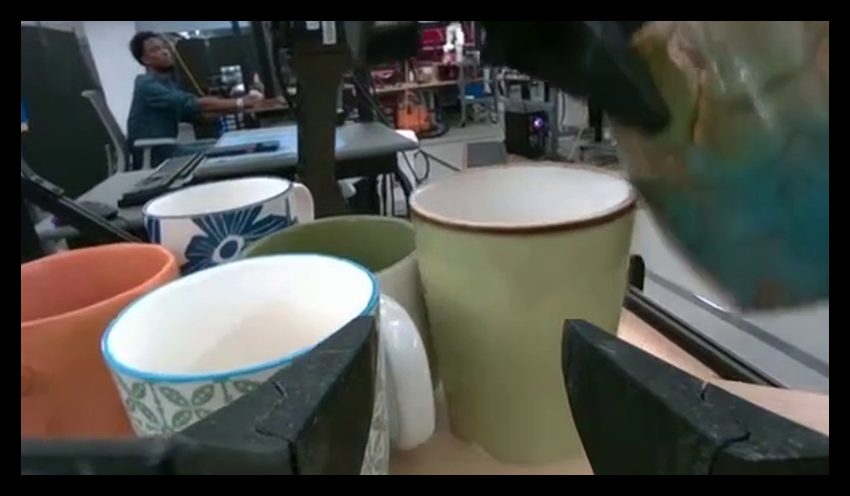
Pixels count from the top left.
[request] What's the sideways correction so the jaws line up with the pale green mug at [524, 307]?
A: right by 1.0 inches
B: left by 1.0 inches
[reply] A
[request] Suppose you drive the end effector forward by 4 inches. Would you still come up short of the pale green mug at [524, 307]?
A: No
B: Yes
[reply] A
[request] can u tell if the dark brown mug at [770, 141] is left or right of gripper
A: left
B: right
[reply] B
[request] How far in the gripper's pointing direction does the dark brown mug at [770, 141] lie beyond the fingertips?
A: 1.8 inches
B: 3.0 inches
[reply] B
